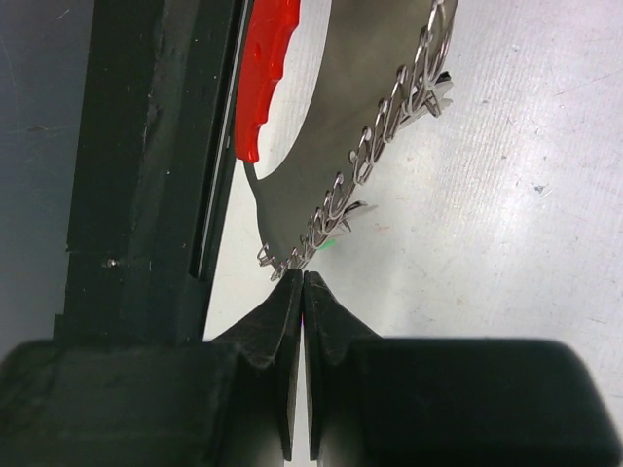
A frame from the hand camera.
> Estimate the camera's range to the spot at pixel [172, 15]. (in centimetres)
31.3cm
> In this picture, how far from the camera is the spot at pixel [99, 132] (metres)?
0.341m
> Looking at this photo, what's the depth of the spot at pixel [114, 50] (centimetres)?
33.0cm
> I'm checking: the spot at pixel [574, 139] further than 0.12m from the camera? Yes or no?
Yes
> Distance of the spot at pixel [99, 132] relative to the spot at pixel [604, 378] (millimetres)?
439mm
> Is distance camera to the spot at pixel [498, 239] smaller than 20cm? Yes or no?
No
